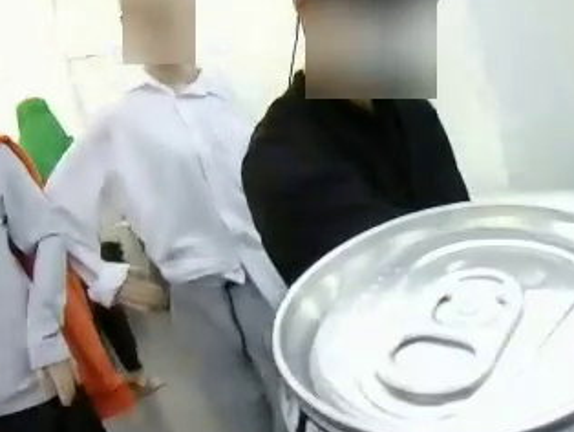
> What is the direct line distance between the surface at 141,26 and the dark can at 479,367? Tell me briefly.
~1.35 m
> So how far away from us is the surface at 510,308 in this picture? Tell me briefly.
About 0.10 m from the camera.
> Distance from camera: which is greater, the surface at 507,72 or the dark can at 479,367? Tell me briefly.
My answer is the surface at 507,72.
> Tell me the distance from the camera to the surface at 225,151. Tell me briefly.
1.36 m.
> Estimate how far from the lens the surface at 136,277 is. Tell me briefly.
It's roughly 1.41 m from the lens.
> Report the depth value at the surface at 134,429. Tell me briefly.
Approximately 2.99 m.
